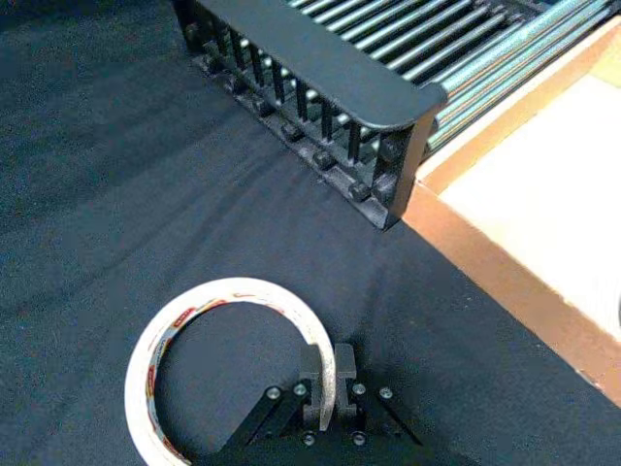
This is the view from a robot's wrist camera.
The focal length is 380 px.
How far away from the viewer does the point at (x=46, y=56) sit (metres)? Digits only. 0.317
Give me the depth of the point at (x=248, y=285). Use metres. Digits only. 0.195
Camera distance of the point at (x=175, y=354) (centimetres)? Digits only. 18.8
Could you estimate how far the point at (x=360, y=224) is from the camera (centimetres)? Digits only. 22.2
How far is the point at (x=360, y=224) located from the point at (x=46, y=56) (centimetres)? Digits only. 30.5
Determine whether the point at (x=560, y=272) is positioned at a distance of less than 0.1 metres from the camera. No
